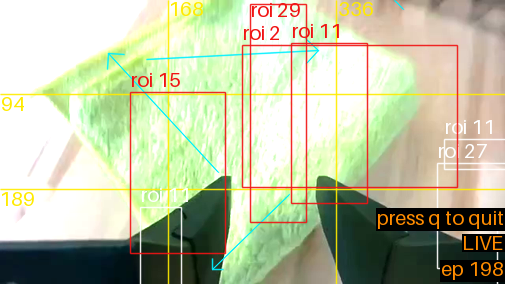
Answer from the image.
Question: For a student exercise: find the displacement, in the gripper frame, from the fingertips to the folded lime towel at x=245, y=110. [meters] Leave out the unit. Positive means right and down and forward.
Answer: [-0.015, -0.025, 0.038]

